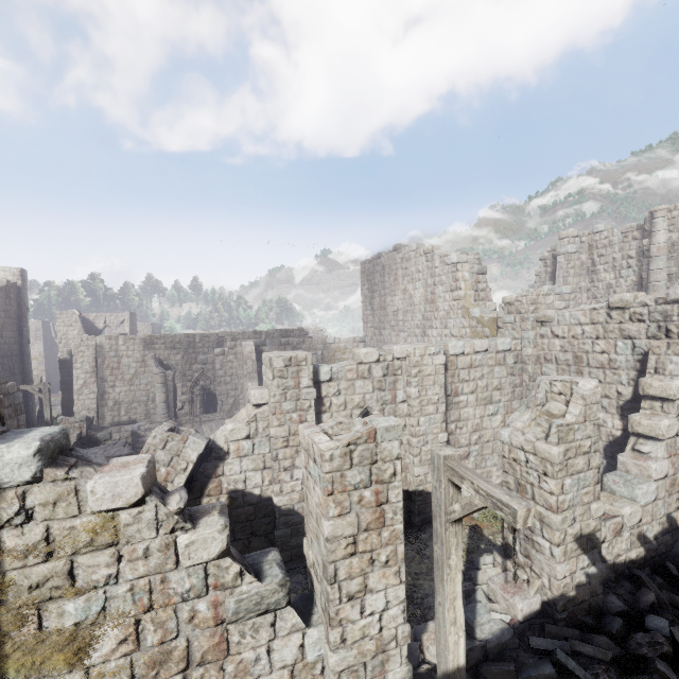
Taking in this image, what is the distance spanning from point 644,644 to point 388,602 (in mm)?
5065

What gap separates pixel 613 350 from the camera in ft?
34.8

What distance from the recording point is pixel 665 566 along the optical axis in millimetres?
8000

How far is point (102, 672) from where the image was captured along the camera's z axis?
423 centimetres

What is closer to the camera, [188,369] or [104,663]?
[104,663]

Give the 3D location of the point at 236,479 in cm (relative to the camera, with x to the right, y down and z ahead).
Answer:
(-292, 394, 959)

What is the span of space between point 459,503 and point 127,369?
1020 inches

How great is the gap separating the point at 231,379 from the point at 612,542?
20.6m

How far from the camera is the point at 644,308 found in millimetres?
9781

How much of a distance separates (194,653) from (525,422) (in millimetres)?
7292

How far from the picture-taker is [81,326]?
34375 millimetres

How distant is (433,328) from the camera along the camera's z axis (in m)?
19.3

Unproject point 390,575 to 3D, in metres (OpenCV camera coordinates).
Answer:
(0.80, 3.69, 5.31)

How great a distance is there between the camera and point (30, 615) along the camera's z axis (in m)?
3.95

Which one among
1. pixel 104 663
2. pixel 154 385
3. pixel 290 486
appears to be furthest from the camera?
pixel 154 385

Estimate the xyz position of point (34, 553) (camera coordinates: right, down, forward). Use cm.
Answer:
(-352, 247, 392)

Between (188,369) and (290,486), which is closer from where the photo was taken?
(290,486)

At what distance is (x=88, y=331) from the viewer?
39250 millimetres

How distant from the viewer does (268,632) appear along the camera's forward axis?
4.97 metres

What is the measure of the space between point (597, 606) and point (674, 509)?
11.9 ft

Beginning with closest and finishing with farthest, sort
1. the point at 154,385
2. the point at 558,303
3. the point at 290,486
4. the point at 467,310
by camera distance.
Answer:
the point at 290,486
the point at 467,310
the point at 558,303
the point at 154,385

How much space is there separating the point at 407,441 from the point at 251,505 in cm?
532

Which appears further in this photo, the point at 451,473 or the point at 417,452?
the point at 417,452
